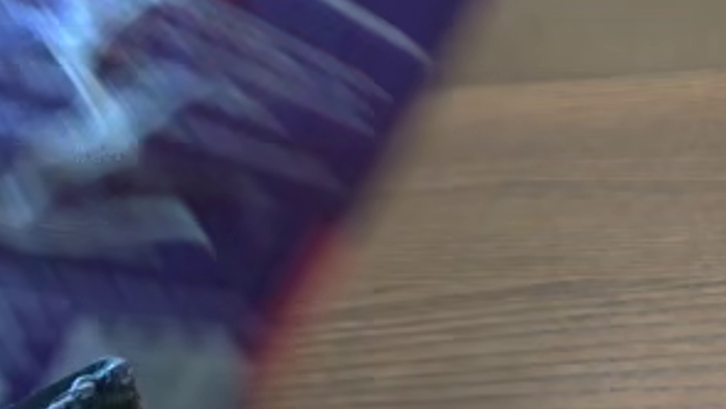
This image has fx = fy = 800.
Estimate depth: the point at (650,198).
=> around 44 cm
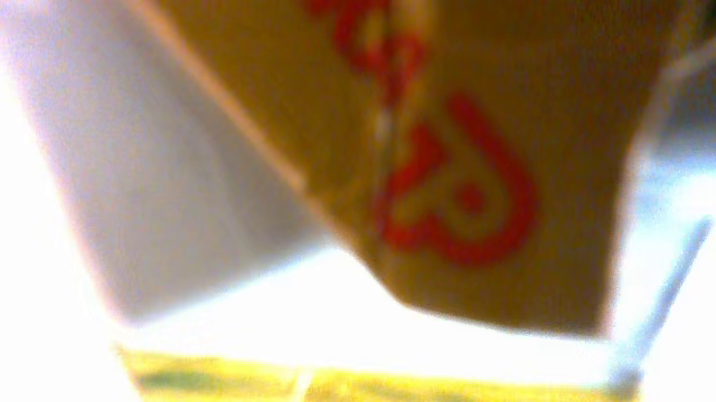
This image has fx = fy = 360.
Estimate depth: the point at (58,269).
=> around 25 cm
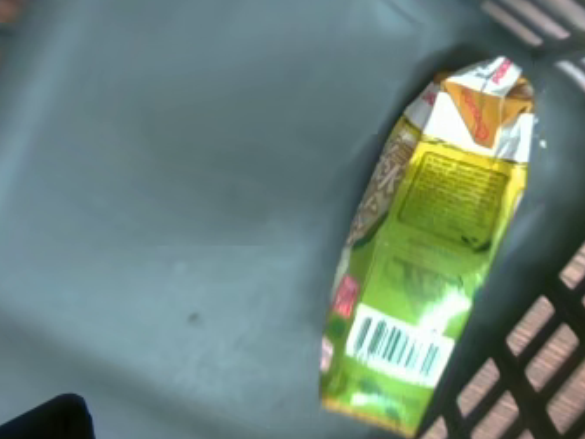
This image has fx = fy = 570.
Estimate depth: the point at (512,255).
=> around 24 cm
